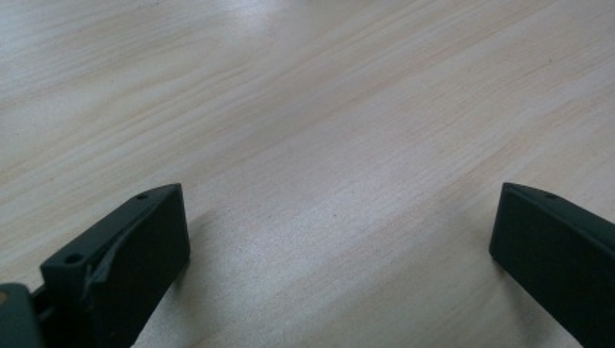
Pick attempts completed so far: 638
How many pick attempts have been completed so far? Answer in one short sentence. So far, 638 pick attempts have been completed.
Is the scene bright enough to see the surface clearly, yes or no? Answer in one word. Yes
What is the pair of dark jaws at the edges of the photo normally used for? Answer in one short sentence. They are used for gripping and holding objects.
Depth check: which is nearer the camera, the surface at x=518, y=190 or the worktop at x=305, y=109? The surface at x=518, y=190, by the look of it.
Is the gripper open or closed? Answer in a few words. It is open
